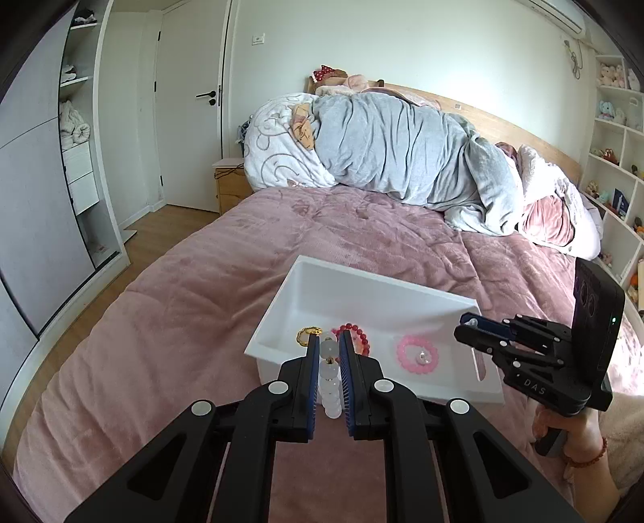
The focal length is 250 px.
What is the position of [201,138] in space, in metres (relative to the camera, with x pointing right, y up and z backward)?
(-0.955, 1.071, -1.515)

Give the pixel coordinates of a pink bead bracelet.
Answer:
(417, 354)

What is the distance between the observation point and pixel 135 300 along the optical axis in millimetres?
322

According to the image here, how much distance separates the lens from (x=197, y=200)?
1.896 meters

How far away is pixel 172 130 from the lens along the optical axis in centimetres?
151.0

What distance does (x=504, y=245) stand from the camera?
0.672 meters

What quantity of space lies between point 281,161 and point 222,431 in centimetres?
85.7

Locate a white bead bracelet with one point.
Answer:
(330, 386)

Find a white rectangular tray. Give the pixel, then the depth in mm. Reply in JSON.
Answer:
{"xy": [403, 294], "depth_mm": 348}

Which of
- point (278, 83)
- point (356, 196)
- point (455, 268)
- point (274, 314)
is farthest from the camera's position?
point (278, 83)

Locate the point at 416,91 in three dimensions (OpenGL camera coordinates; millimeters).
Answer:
(516, 1046, -1026)

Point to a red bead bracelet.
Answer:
(356,332)

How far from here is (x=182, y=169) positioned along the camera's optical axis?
1727 millimetres

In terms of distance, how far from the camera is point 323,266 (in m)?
0.352

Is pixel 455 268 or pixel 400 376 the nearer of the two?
pixel 400 376

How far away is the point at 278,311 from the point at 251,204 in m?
0.469

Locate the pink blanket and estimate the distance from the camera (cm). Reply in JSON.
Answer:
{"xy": [201, 302], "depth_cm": 35.6}

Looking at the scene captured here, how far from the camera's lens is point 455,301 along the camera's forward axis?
334 mm

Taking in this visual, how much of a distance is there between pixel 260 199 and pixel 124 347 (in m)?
0.566

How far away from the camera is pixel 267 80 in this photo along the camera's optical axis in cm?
119.5

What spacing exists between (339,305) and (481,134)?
1420mm

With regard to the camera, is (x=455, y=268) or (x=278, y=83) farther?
(x=278, y=83)
